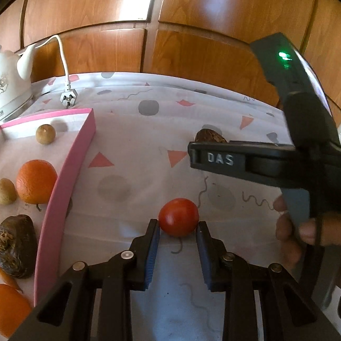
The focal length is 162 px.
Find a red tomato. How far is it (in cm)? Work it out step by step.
Position in the image: (178, 221)
Edge pixels: (169, 235), (188, 199)
Apparent size = √((188 − 169)² + (235 − 199)²) = 41 px
True size ≈ 2.9 cm
Distance = focal length × true size / apparent size = 162 × 2.9 / 41 = 11.5 cm
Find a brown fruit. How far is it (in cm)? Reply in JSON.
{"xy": [210, 136], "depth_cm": 18.7}
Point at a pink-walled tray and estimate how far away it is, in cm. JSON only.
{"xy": [67, 167], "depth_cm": 10.6}
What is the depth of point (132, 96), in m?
0.26
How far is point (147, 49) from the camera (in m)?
0.27
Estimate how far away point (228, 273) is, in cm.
6.7
